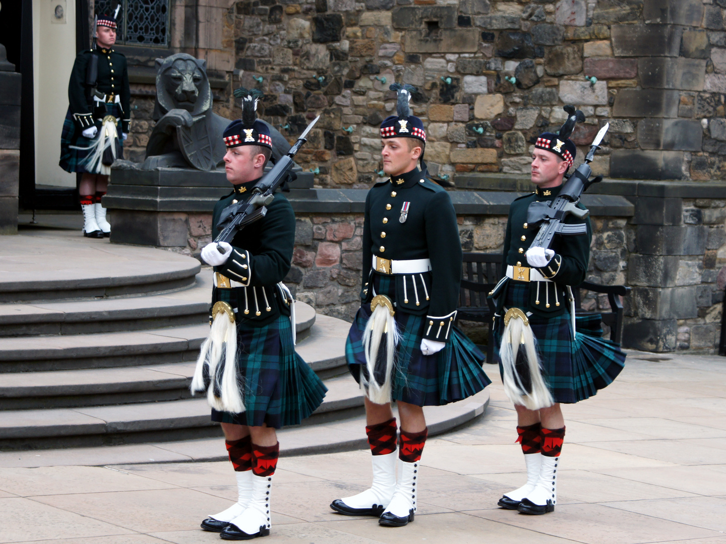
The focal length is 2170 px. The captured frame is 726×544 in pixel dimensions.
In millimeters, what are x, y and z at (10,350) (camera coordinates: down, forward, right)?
(443, 12161, -1980)

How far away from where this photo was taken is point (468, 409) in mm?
14447

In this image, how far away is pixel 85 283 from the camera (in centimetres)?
1449

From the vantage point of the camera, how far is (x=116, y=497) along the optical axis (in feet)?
31.1

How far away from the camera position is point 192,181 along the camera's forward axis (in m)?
18.6

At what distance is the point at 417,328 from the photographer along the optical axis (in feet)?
30.7

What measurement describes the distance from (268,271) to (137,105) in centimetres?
2007

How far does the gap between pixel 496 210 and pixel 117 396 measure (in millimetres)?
10154

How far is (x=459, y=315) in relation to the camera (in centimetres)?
1949

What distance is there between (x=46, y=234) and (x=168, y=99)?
2426 millimetres

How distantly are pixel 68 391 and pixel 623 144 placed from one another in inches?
486

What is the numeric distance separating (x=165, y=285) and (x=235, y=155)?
711cm

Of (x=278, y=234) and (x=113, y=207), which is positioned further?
(x=113, y=207)

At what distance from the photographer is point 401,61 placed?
25.3 metres

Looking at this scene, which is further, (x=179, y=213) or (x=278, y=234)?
(x=179, y=213)

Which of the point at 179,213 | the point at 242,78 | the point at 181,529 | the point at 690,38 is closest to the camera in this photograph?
the point at 181,529

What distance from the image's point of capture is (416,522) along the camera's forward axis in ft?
30.6

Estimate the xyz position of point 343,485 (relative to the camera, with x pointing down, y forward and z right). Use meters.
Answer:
(1.04, 10.56, -0.09)

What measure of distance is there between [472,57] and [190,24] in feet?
21.0

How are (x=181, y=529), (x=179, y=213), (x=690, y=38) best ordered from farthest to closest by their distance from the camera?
(x=690, y=38), (x=179, y=213), (x=181, y=529)

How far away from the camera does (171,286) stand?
1600 centimetres

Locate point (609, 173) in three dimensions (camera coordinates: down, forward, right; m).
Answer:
(-1.07, 23.52, 2.68)
